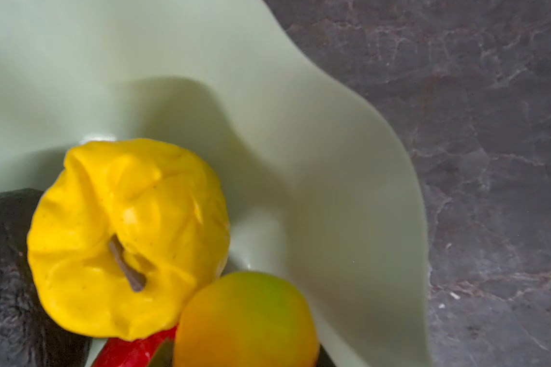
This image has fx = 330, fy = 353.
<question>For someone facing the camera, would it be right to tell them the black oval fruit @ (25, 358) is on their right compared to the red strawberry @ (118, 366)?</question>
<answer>Yes.</answer>
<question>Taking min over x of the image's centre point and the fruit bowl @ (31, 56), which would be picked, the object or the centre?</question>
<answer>The object.</answer>
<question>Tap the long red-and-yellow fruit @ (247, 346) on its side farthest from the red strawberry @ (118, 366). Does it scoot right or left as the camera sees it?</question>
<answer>Left.</answer>
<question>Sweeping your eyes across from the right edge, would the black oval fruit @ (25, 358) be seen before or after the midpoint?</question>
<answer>After.</answer>
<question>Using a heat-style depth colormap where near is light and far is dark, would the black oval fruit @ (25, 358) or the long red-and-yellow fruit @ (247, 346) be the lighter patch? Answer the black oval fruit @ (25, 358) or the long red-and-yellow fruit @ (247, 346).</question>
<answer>The long red-and-yellow fruit.</answer>
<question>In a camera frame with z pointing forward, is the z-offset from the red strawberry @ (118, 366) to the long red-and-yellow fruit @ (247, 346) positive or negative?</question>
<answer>Negative.</answer>
